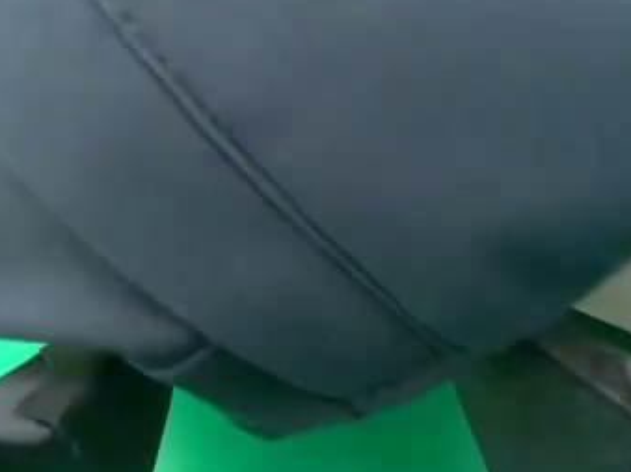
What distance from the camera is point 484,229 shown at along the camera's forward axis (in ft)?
0.21

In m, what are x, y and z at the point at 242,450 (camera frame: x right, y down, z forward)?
(-0.016, 0.045, 0.128)

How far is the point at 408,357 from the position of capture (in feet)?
0.24

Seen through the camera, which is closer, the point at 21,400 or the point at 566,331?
the point at 21,400

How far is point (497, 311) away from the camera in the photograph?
0.233 feet

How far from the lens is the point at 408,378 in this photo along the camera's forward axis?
2.99 inches

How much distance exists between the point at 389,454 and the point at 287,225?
0.08 meters

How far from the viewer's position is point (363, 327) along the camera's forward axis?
0.226ft

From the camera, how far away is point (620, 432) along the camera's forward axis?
6.9 centimetres

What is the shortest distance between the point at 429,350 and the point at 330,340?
1.2cm

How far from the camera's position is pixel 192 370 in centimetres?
7.1

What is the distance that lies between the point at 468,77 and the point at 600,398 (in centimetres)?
4.0

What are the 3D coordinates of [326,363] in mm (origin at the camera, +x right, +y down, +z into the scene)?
(1, 15, 71)

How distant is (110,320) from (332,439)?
73 millimetres

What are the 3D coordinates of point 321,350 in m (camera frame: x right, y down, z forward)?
(0.000, 0.013, 0.070)

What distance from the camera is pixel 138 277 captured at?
6.6 centimetres

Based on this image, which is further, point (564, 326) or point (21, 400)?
point (564, 326)

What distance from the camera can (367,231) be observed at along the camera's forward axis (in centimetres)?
6.3
